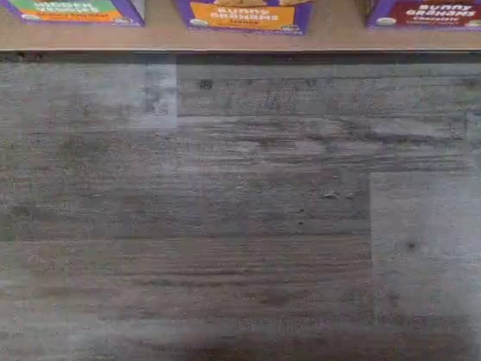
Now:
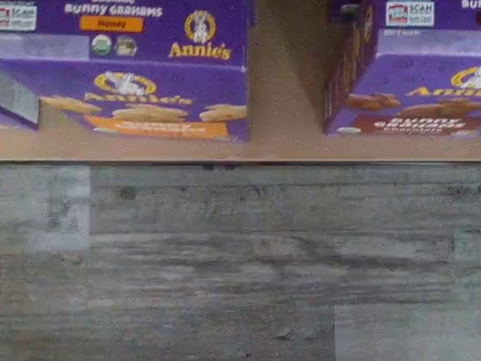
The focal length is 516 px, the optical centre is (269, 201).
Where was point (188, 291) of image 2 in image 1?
[255, 161]
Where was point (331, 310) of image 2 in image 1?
[367, 176]
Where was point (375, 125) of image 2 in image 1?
[407, 13]
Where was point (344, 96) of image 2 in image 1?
out of view
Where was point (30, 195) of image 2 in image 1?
[131, 85]
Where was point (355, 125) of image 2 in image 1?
[391, 14]
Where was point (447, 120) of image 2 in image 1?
[462, 7]
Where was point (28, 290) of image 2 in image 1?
[132, 159]
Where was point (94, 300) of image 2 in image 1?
[183, 167]
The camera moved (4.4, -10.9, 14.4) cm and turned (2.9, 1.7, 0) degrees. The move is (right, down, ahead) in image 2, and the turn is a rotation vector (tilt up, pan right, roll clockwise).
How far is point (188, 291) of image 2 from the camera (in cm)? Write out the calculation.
In image 1: (255, 161)
Lens distortion: small
Corrected for the turn = (255, 161) rotated by (-2.9, -1.7, 0) degrees = (240, 187)
Disparity in y = 187 − 291 = -104 px
Pixels from centre = 187 − 201 = -14 px
Depth = (focal length × move down − pixels from centre × move ahead) ÷ disparity = (516 × (-10.9) − (-14) × 14.4) ÷ (-104) = (-5624.4 − (-201.6)) ÷ (-104) = -5422.8 ÷ (-104) = 52.1 cm
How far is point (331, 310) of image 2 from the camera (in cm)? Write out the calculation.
In image 1: (367, 176)
Lens distortion: small
Corrected for the turn = (367, 176) rotated by (-2.9, -1.7, 0) degrees = (351, 202)
Disparity in y = 202 − 310 = -108 px
Pixels from centre = 202 − 201 = 1 px
Depth = (focal length × move down − pixels from centre × move ahead) ÷ disparity = (516 × (-10.9) − 1 × 14.4) ÷ (-108) = (-5624.4 − 14.4) ÷ (-108) = -5638.8 ÷ (-108) = 52.2 cm
